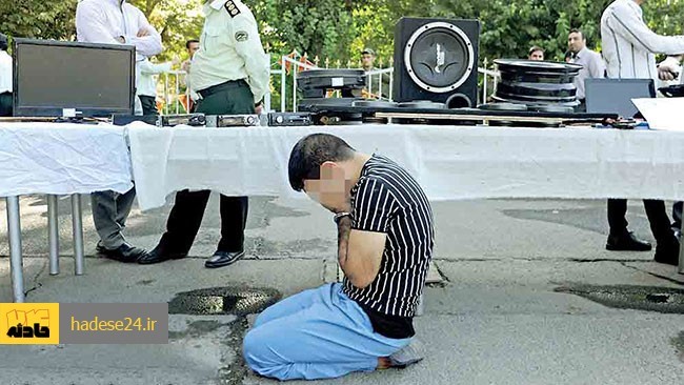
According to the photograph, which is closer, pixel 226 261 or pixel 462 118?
pixel 462 118

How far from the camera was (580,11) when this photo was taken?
10977mm

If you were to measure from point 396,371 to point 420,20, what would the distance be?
5.60ft

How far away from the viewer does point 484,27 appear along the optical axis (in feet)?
37.9

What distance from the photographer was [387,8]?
14.4 meters

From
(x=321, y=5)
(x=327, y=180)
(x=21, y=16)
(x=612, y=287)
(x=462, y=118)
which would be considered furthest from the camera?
(x=21, y=16)

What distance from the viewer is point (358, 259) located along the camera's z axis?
236 centimetres

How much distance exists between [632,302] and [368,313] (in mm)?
1777

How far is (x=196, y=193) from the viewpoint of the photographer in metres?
4.20

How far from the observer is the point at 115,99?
11.5 feet

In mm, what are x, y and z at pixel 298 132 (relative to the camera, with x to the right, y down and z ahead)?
(-184, -255, 2910)

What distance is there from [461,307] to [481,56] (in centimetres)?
878

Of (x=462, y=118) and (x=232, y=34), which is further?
(x=232, y=34)

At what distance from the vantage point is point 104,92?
3.48 meters

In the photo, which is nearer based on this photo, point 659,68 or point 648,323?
point 648,323

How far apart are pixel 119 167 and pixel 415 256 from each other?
1374 millimetres

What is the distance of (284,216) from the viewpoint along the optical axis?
6133 millimetres

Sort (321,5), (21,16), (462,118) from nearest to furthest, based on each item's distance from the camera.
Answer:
(462,118) < (321,5) < (21,16)

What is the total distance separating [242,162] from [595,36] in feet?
31.0

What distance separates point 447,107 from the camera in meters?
3.21

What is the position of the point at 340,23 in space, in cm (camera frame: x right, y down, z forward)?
(-3, -290, 1185)

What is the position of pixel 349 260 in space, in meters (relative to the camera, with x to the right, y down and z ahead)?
(0.03, 0.23, 2.39)

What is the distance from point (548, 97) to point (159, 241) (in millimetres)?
2831
